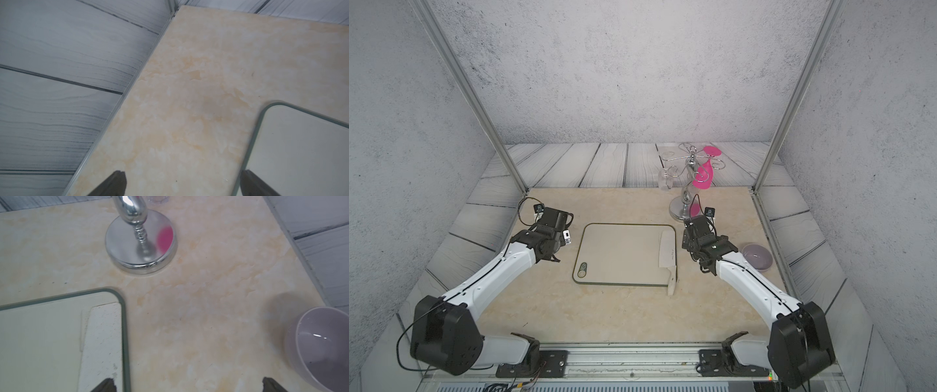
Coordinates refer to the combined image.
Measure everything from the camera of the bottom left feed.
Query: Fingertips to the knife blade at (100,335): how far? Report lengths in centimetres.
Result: 21.1 centimetres.
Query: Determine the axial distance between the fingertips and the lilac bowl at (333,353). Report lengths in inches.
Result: 4.5 inches.
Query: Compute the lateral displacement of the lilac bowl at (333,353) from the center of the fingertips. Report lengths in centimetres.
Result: Right 23.3 centimetres.
